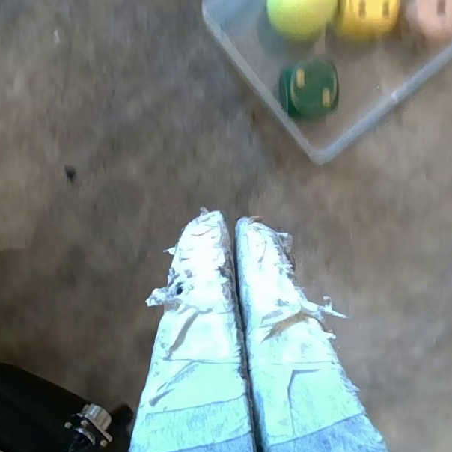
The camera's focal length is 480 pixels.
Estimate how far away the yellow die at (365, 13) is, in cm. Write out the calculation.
True size: about 5.4 cm
Opposite edges: (337, 13), (399, 13)
Apparent size = 399 - 337 = 62 px
Distance from the camera = focal length * true size / apparent size = 480 * 5.4 / 62 = 41.8 cm
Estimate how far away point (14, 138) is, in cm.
51.4
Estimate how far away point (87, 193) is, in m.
0.523
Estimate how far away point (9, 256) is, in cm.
54.0
